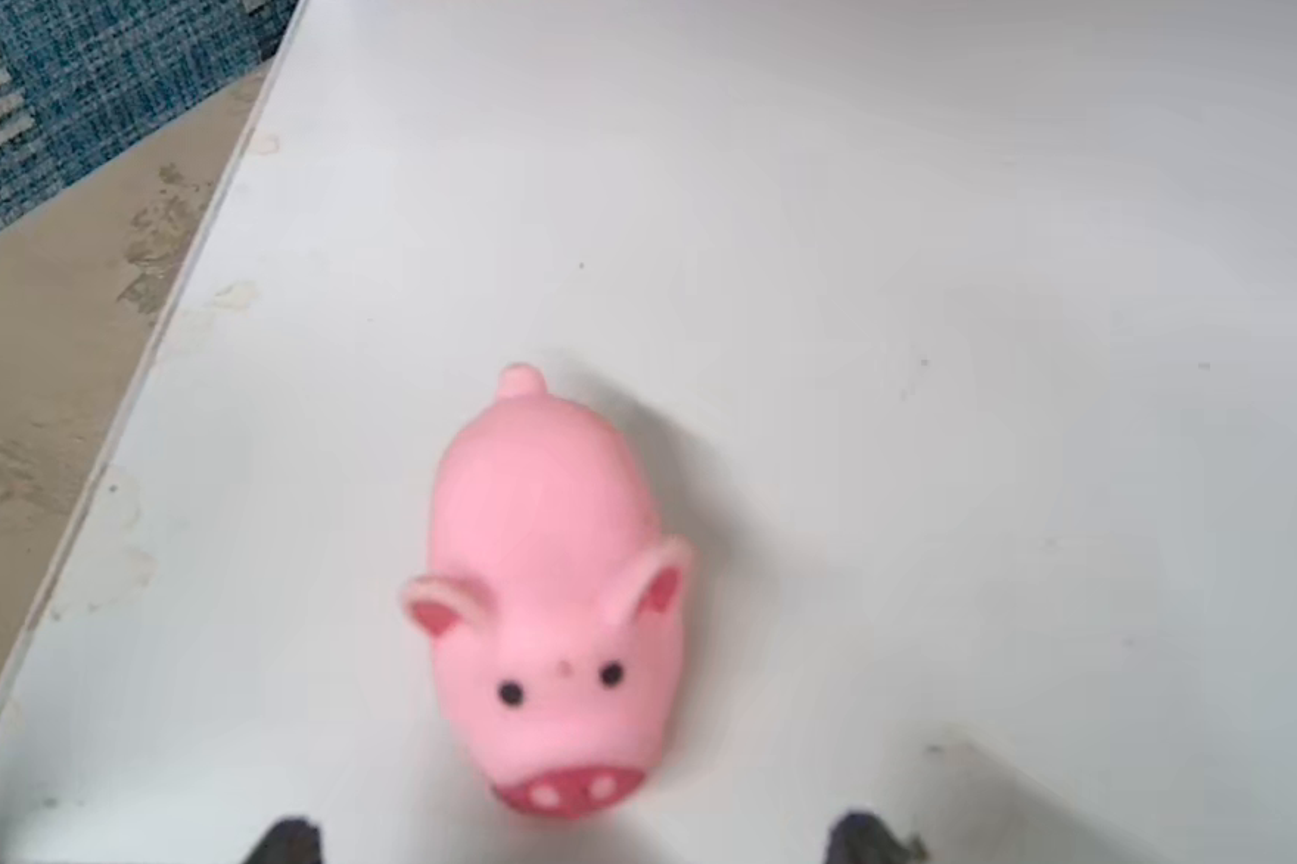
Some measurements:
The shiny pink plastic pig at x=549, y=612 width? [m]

~0.032 metres

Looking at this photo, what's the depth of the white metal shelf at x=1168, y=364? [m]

~0.157 metres

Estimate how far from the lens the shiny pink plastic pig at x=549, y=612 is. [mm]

~113 millimetres

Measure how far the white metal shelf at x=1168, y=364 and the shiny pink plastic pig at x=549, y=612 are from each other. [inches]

~4.3 inches

